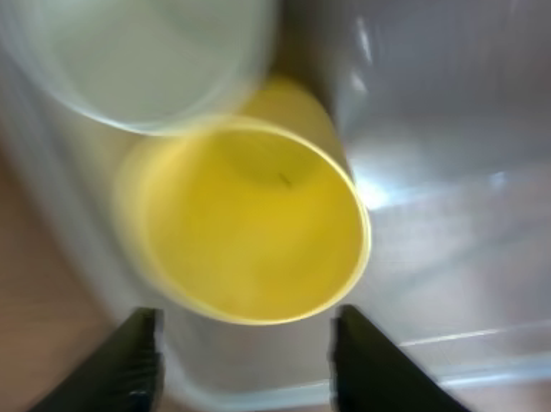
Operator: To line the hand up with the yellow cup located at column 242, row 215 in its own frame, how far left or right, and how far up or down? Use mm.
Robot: right 4, down 32
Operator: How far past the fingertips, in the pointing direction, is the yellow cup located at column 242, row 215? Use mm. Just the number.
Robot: 95
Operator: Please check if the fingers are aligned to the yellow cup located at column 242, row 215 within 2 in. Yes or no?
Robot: yes
